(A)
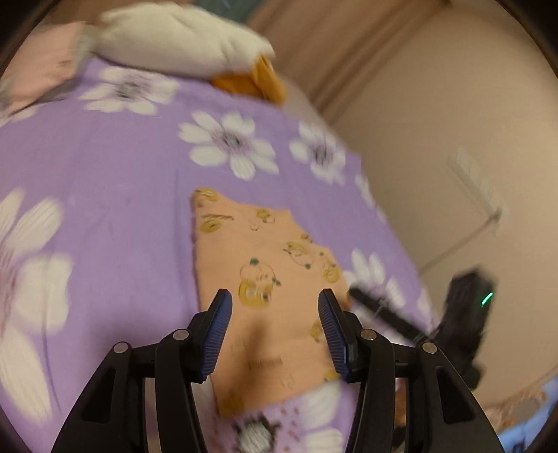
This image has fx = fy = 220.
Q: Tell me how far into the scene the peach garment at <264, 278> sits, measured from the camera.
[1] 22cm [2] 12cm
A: [1] 22cm
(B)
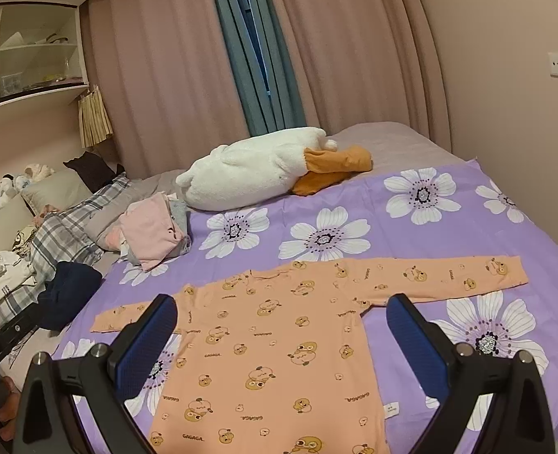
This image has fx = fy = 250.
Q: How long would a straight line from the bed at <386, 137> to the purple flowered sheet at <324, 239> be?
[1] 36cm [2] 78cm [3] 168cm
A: [2] 78cm
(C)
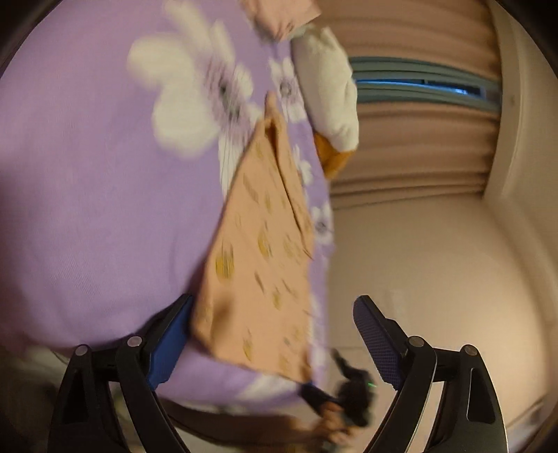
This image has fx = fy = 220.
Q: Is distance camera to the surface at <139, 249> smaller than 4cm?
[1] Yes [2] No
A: [2] No
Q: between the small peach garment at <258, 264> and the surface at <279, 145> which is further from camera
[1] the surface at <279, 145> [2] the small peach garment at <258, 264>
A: [1] the surface at <279, 145>
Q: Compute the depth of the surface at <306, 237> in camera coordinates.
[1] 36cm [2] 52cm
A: [2] 52cm
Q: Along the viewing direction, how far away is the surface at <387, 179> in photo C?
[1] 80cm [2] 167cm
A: [2] 167cm
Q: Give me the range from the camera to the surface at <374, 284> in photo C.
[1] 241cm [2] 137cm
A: [2] 137cm
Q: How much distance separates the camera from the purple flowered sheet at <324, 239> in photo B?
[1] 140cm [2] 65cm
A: [2] 65cm
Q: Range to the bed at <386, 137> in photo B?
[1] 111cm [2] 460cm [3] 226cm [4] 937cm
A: [1] 111cm
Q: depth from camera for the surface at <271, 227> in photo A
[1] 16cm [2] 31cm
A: [2] 31cm
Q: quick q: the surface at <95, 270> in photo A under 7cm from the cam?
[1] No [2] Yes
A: [1] No
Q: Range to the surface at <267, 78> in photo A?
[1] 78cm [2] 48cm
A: [2] 48cm
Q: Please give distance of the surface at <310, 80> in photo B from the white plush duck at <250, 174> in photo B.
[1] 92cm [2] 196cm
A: [1] 92cm
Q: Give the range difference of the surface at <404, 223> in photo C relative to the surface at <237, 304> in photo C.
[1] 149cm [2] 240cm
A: [1] 149cm
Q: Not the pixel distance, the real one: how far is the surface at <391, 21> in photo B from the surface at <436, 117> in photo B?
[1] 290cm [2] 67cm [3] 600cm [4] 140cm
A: [2] 67cm
